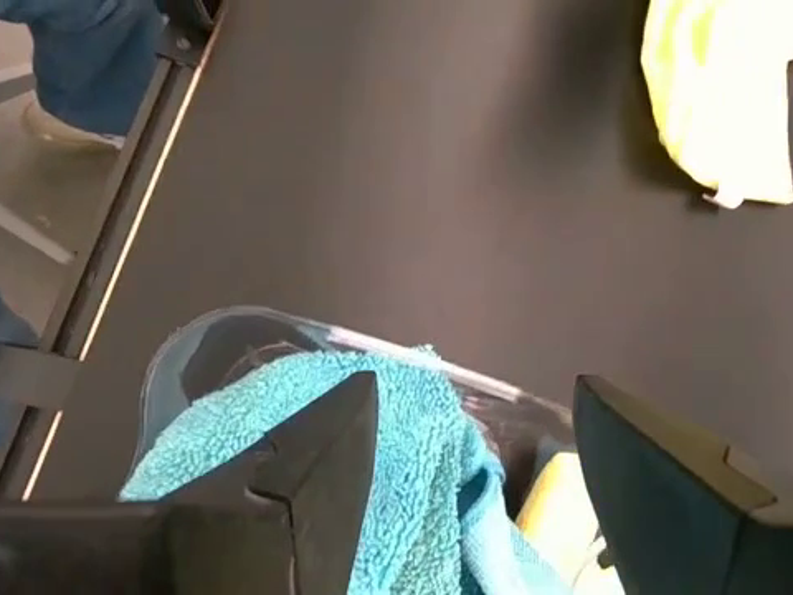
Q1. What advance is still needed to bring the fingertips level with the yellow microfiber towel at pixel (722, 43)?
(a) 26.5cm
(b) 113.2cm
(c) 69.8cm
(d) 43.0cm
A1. a

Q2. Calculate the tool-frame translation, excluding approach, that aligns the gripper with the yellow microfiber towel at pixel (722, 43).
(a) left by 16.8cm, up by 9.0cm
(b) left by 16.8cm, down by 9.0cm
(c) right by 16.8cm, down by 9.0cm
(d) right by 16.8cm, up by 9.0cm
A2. d

